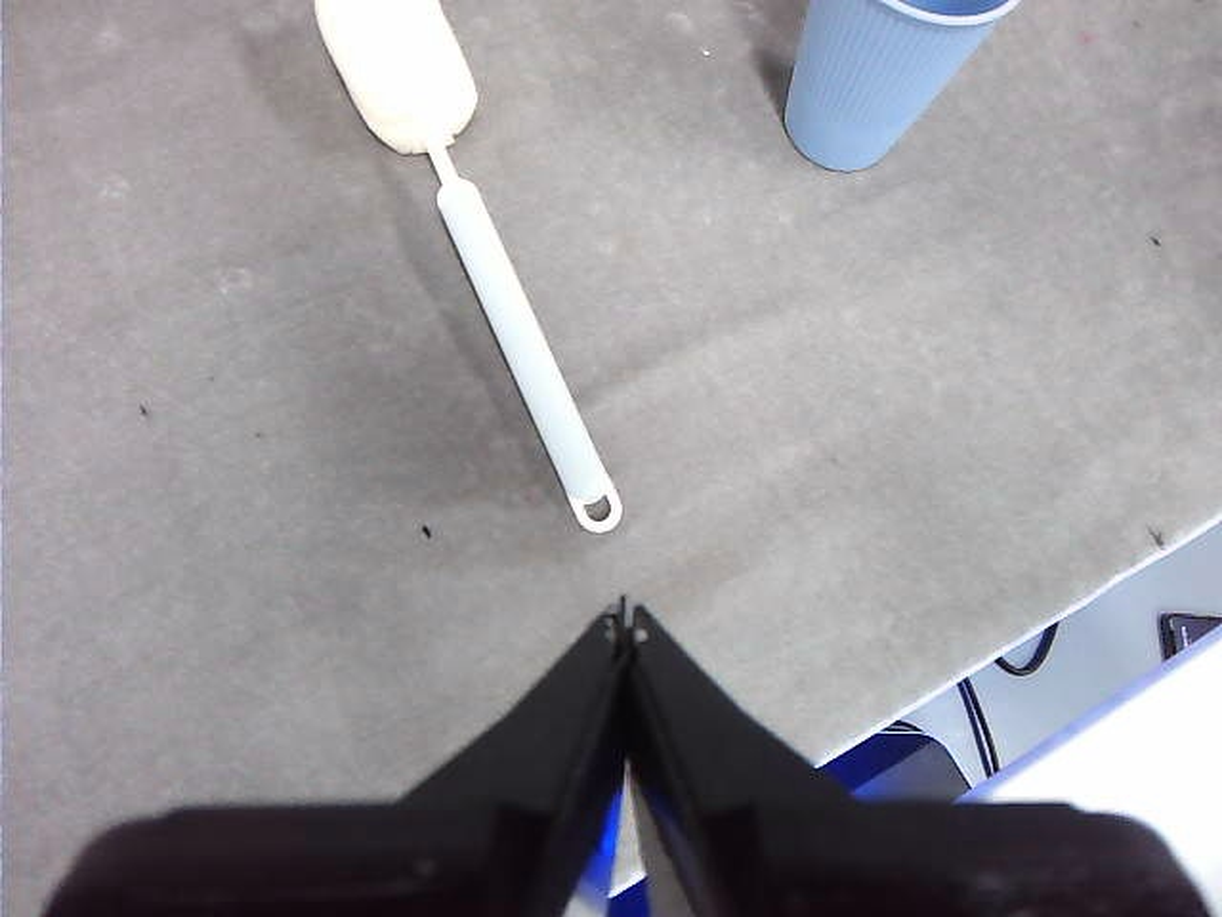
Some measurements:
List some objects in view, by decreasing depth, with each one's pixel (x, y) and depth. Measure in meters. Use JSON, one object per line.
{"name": "white spatula", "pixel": [401, 63], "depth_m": 0.374}
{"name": "blue plastic cup", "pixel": [863, 71], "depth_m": 0.373}

